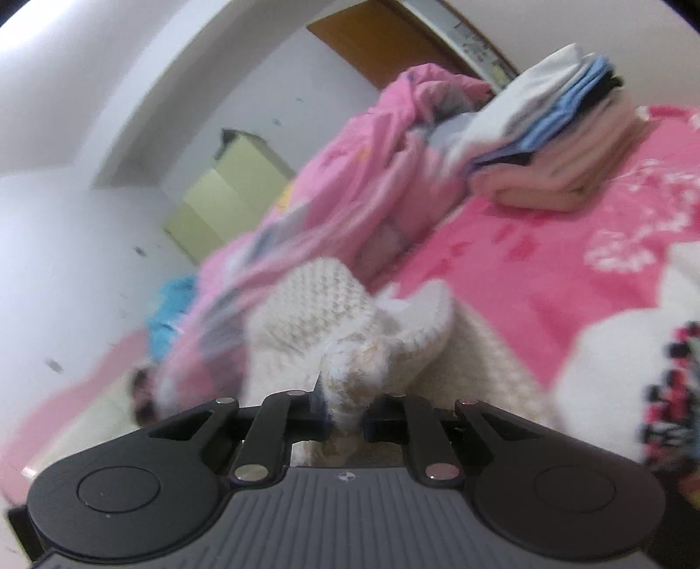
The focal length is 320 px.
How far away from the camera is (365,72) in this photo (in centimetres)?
175.9

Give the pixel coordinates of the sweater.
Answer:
(355, 363)

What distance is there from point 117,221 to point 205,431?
8.008 feet

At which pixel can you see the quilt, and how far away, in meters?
(350, 184), 0.673 meters

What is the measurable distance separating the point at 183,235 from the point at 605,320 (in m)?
2.515

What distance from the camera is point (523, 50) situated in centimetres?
105.9

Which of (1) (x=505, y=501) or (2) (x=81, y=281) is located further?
(2) (x=81, y=281)

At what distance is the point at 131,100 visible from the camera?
5.202 ft

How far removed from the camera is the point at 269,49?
1.971 m

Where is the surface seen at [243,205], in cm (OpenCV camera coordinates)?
(-70.0, -67.0, 211.5)

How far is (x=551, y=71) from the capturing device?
0.263 meters

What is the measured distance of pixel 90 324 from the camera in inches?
51.28

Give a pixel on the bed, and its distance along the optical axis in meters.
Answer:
[547, 263], 0.282 meters

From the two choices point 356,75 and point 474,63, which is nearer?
point 474,63

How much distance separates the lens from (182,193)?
2.448 meters

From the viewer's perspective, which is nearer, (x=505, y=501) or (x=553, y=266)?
(x=505, y=501)

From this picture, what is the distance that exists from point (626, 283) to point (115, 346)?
1789 mm

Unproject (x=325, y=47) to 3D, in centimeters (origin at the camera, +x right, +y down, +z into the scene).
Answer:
(-16.1, -192.3, 193.0)

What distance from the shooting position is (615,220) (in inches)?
8.79

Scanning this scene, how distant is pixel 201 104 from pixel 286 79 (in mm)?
742
